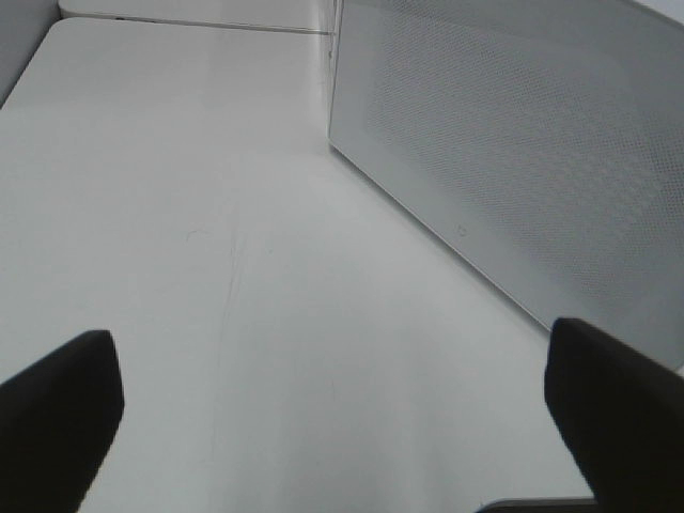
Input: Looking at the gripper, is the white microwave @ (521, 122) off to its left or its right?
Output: Right.
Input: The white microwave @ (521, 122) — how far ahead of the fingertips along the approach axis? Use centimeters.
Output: 25.8cm.
